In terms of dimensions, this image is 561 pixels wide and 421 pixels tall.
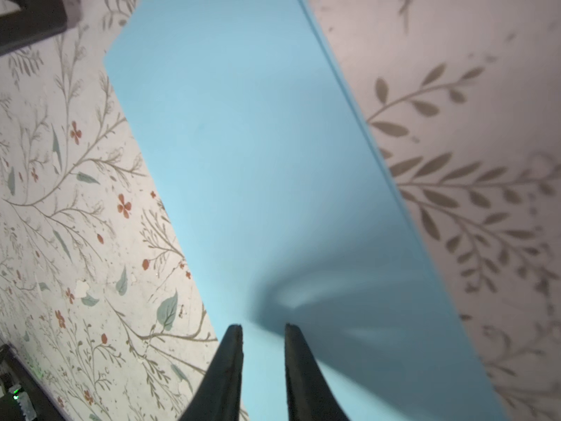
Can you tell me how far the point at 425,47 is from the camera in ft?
0.21

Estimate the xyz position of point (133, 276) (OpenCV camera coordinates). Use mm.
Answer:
(-96, 40, 148)

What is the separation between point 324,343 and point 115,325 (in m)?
0.16

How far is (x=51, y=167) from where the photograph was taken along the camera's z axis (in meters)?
0.17

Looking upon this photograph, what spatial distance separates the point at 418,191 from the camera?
2.87 inches

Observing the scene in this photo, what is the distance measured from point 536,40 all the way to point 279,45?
0.07m

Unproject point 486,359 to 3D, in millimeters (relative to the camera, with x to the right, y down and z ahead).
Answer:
(60, 41, 74)

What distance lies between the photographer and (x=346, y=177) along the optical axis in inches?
3.18

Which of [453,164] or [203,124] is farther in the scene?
[203,124]

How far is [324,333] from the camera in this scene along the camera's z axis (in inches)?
3.78

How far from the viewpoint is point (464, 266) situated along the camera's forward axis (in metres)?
0.07

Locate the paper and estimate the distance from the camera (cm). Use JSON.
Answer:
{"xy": [257, 164], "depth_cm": 9.4}

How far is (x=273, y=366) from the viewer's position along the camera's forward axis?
111mm

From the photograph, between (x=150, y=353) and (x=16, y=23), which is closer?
(x=16, y=23)

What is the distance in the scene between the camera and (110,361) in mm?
187

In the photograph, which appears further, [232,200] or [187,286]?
[187,286]

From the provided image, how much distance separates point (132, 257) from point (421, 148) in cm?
16.1

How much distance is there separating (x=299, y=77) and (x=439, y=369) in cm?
10.1
